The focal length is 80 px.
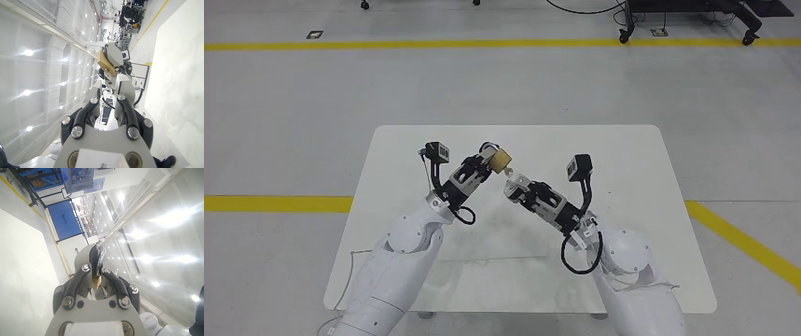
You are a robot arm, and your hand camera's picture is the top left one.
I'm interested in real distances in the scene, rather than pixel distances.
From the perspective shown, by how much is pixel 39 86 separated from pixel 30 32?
1.85 metres

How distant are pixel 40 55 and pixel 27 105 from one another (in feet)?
5.89

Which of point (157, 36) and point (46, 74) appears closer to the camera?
point (157, 36)

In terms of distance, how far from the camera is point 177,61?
1.053ft

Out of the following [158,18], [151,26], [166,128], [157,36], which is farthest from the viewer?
[151,26]

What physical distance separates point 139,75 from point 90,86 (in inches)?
210.50

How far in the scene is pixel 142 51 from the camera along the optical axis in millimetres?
2902

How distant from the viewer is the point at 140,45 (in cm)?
325.6

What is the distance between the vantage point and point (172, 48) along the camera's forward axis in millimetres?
364

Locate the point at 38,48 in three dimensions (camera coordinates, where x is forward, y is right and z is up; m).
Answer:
(2.456, -2.257, 1.041)

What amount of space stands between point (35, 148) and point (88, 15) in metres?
7.42

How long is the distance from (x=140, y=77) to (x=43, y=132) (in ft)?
14.96

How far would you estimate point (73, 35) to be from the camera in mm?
3745

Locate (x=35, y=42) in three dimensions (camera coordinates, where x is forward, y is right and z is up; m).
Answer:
(2.302, -2.257, 1.196)

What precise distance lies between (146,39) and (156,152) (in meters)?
3.12

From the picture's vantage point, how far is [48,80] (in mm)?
3008

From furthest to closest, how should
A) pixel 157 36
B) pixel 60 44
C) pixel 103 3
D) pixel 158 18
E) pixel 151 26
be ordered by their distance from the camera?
pixel 103 3
pixel 60 44
pixel 151 26
pixel 158 18
pixel 157 36

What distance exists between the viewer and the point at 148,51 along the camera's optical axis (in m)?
2.37

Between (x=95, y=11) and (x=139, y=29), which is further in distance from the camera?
(x=95, y=11)

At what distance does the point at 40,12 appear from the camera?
6.937 ft

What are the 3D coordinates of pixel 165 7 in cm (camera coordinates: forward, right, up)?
(161.0, 142.2, 165.2)

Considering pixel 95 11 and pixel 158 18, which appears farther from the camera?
pixel 95 11

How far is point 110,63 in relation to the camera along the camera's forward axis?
0.15 meters
